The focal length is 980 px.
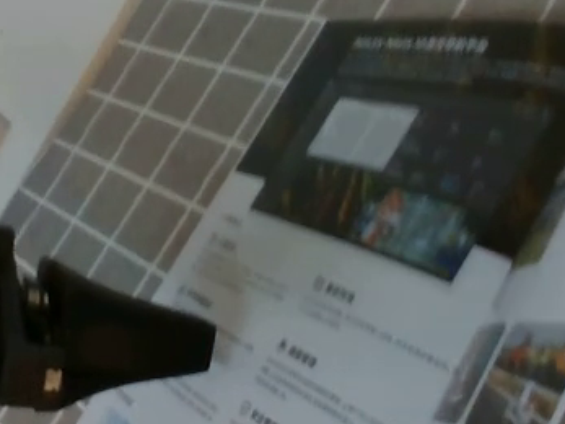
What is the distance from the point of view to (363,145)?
17.36 inches

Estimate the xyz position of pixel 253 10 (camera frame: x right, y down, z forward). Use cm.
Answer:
(-1.7, -11.5, 57.6)

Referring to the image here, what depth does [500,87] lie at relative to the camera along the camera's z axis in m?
0.40

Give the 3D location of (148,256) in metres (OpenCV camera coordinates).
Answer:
(-0.071, 0.024, 0.521)

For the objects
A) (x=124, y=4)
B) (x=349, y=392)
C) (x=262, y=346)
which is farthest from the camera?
(x=124, y=4)

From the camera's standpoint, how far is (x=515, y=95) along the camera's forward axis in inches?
15.45

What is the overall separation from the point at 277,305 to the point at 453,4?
0.535 ft

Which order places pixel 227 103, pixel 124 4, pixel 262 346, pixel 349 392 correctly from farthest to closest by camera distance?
1. pixel 124 4
2. pixel 227 103
3. pixel 262 346
4. pixel 349 392

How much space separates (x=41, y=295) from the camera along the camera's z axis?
0.37m

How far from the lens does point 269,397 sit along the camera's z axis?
394 mm

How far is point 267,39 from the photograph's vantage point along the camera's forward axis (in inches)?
21.73

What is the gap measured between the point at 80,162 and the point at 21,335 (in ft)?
1.00

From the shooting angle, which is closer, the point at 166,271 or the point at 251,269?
the point at 251,269

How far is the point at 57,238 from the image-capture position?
0.59 metres

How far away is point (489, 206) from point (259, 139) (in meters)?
0.17

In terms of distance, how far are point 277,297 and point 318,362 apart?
4.8cm

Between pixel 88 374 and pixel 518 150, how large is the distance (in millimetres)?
184

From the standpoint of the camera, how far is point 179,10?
0.63 meters

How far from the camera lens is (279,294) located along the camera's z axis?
0.42m

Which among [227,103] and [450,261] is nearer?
[450,261]

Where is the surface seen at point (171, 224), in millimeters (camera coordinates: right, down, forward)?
(-59, 6, 524)

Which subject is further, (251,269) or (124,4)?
(124,4)

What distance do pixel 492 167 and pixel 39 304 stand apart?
0.18 meters
